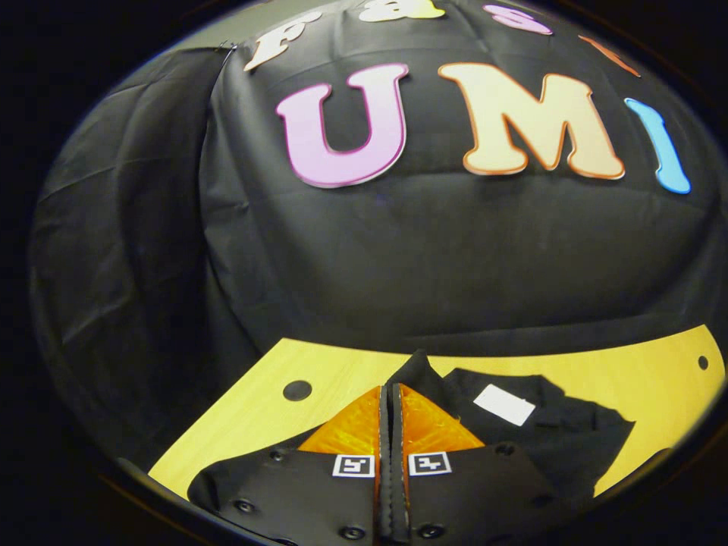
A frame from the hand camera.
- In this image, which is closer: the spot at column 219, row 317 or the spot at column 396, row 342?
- the spot at column 396, row 342
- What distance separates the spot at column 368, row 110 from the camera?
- roughly 0.385 m
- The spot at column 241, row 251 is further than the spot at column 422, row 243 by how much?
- roughly 0.122 m
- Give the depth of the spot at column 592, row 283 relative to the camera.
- roughly 0.351 m
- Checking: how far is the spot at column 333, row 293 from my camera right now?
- roughly 0.535 m
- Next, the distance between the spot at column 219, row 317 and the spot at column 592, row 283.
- roughly 0.950 m
